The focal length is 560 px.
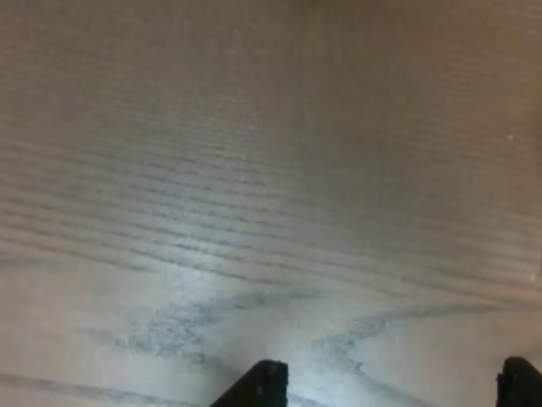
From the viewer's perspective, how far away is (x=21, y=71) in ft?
0.908

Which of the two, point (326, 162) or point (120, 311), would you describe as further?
point (120, 311)

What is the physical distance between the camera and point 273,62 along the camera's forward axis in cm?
27.4

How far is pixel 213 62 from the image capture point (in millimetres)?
275

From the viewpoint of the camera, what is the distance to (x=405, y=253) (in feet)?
0.984

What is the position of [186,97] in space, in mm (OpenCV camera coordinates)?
(-39, -51, 279)

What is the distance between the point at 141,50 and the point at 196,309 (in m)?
0.133

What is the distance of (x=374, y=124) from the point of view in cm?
28.2

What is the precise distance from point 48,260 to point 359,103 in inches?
6.76

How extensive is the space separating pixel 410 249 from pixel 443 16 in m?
0.124

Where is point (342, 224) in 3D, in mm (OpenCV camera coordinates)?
(39, 11, 295)

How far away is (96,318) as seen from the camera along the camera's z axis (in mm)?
308

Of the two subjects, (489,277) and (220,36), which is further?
(489,277)

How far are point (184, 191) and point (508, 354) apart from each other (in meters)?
0.209

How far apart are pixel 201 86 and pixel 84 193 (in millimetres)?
77

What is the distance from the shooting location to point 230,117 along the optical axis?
0.282 meters

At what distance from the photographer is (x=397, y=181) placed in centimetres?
29.0

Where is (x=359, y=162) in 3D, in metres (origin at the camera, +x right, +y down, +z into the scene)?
(0.047, -0.021, 0.287)

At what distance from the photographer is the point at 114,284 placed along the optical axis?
30.4cm

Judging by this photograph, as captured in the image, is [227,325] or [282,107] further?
[227,325]

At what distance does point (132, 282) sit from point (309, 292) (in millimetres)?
90
